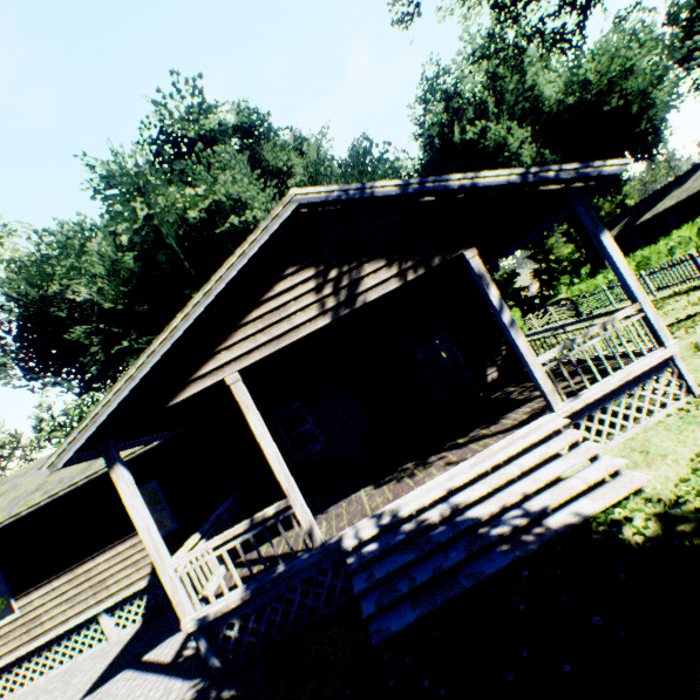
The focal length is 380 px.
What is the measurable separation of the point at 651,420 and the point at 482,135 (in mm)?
32576

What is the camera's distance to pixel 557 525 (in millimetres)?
5310

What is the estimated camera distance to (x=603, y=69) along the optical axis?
2625 centimetres

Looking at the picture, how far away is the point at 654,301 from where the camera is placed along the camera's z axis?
55.2 feet

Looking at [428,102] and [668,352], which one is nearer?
[668,352]

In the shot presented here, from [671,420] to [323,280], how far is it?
6792 millimetres

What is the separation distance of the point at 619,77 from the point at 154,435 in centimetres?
3859

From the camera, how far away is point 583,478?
5.73m

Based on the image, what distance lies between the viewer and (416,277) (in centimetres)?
710

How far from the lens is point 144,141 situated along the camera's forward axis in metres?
25.8

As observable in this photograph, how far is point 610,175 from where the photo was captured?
6.99m

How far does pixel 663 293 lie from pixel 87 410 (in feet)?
231

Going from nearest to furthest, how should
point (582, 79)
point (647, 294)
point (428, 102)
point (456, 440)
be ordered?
point (456, 440)
point (647, 294)
point (582, 79)
point (428, 102)

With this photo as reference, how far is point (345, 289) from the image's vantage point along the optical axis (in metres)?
7.00

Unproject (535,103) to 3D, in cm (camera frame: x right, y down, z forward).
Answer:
(1659, -2208, 3439)

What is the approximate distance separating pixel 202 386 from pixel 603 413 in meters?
8.64

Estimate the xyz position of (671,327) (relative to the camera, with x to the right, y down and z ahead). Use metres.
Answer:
(10.06, -0.68, 11.95)

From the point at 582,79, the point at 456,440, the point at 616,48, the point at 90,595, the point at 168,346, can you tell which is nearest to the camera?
the point at 168,346

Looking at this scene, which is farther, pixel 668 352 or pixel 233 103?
pixel 233 103

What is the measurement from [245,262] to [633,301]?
7.36 m

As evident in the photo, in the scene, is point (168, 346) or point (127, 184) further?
point (127, 184)

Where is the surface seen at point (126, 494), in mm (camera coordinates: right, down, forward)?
(-3896, 2510, 6407)

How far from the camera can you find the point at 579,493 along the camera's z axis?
20.0 feet
